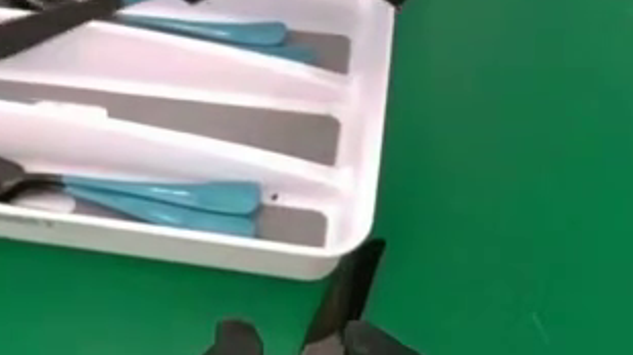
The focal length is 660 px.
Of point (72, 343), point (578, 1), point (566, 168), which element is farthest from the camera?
point (578, 1)

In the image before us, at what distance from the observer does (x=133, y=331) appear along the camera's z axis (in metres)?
0.28

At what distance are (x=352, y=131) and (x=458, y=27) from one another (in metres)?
0.11

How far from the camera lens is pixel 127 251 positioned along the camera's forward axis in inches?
11.66

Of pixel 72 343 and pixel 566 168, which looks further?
pixel 566 168

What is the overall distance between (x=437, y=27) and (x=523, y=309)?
17.7 cm

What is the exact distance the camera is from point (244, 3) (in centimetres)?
39.1

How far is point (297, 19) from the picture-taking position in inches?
15.42

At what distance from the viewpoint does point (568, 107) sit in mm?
369

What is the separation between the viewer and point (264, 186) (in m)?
0.32

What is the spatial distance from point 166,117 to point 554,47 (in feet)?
0.72

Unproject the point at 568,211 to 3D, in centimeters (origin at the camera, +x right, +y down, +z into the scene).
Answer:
(12.0, 1.7, 33.2)

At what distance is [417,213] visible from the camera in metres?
0.33

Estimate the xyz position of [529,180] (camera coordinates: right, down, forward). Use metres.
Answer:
(0.104, 0.002, 0.342)

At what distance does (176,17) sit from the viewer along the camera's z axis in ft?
1.29

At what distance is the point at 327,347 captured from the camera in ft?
0.93

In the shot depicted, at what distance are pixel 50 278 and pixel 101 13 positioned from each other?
5.64 inches

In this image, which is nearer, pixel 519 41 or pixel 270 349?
pixel 270 349

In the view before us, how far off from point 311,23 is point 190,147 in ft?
0.40

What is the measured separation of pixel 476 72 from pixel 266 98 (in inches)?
4.62

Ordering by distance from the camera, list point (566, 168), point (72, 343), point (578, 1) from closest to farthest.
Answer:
point (72, 343), point (566, 168), point (578, 1)

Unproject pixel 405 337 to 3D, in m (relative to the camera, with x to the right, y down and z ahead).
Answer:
(0.038, 0.071, 0.291)

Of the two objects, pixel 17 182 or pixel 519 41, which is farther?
pixel 519 41
